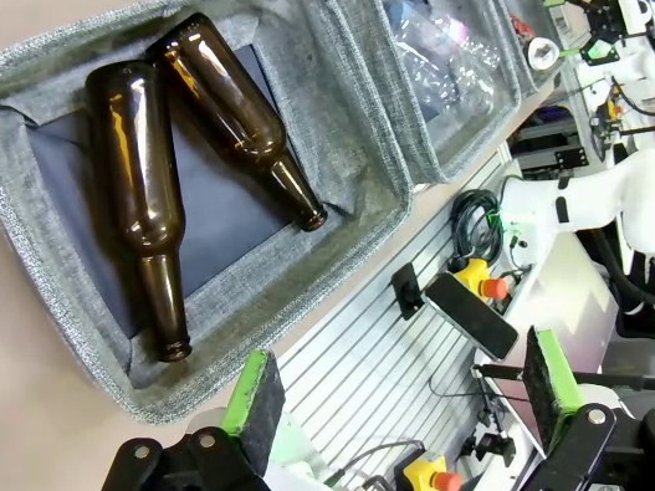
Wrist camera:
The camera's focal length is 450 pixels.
Question: From the camera's point of view, is the spot at (259, 265) more than 0.21 m away? Reply YES or NO.
Answer: YES.

Question: How much distance separates the camera from the spot at (568, 229)?
Answer: Around 0.861 m.

Question: Compare the depth of the spot at (51, 213) and the Bottle basket near (46, 64). Which is farther?
Answer: The spot at (51, 213).

Question: What margin of depth does the spot at (413, 456) have over the spot at (34, 480)?
Answer: Around 0.515 m.

Question: Tell me if the spot at (545, 14) is nearer to the camera than 0.4 m. Reply YES or NO.
Answer: NO.

